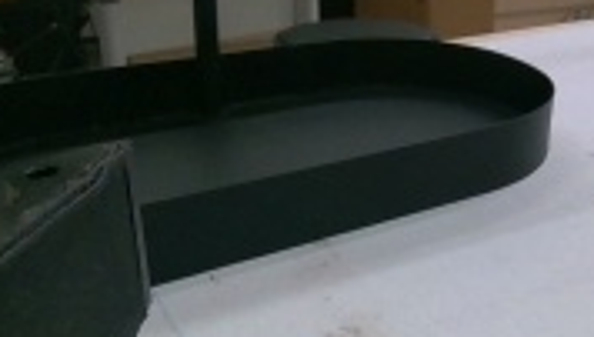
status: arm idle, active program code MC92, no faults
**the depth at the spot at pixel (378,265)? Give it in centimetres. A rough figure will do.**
25 centimetres.

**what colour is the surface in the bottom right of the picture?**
white

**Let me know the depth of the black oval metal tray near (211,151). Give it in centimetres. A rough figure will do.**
36 centimetres.

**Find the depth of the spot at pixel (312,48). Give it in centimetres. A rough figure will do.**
41 centimetres.

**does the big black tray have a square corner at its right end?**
no, that end is rounded

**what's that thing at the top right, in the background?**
it looks like a brown cardboard box.

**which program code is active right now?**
the active program code is MC92.

